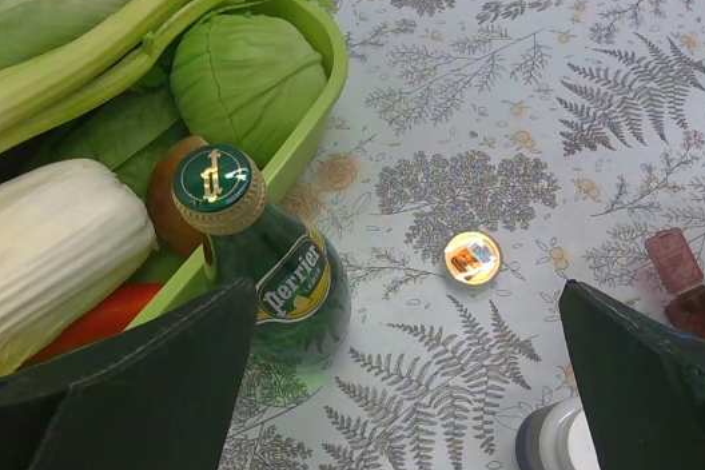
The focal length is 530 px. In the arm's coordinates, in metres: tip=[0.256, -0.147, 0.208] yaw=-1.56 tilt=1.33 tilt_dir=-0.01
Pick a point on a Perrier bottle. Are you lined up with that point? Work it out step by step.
Perrier bottle: pixel (259, 242)
Going straight down, the gripper lands at: (392, 396)
Error right in the image ≈ -0.054 m
Error up in the image ≈ 0.032 m
Image right, in the arm's axes = (cos(yaw), sin(yaw)) = (cos(-1.56), sin(-1.56)) = (0.011, -1.000)
Image up, in the arm's axes = (-sin(yaw), cos(yaw)) = (1.000, 0.011)
Move = error right × image right + error up × image up = -0.054 × (0.011, -1.000) + 0.032 × (1.000, 0.011) = (0.031, 0.054) m
New position = tip + move = (0.256, -0.147) + (0.031, 0.054) = (0.287, -0.093) m
Distance to move = √(0.031² + 0.054²) = 0.062 m
Lined up (within 0.02 m)? 0.062 ≥ 0.02, so no
